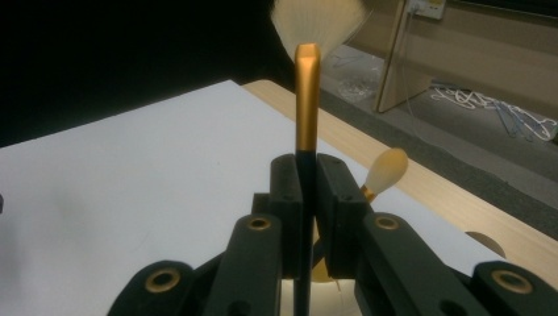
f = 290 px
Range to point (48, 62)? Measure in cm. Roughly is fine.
Approximately 60 cm

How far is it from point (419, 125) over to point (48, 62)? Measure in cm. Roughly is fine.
Approximately 191 cm

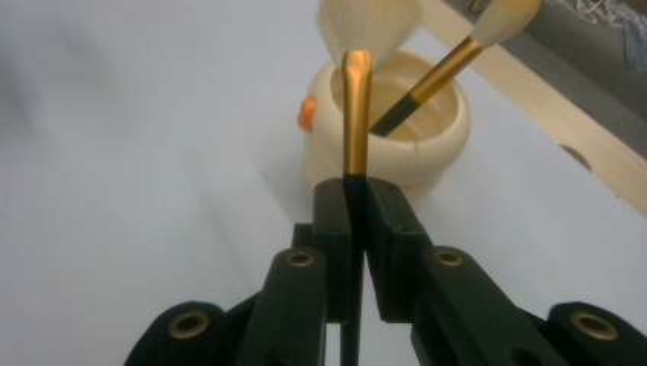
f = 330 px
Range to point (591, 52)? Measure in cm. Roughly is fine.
Approximately 170 cm

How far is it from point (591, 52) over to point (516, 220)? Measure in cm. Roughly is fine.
Approximately 200 cm

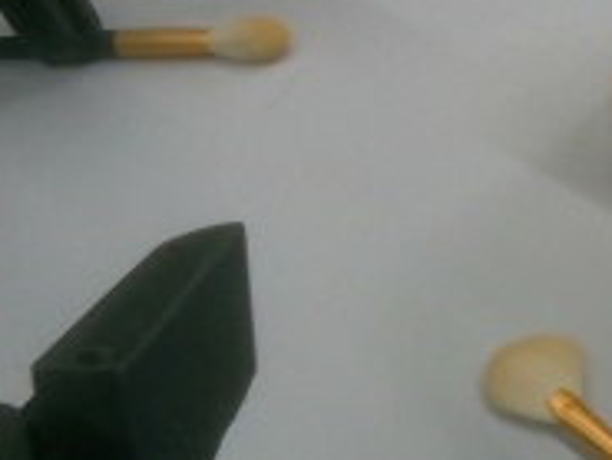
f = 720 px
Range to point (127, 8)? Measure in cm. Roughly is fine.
Approximately 40 cm

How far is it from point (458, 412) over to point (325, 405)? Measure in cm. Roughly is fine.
Approximately 4 cm

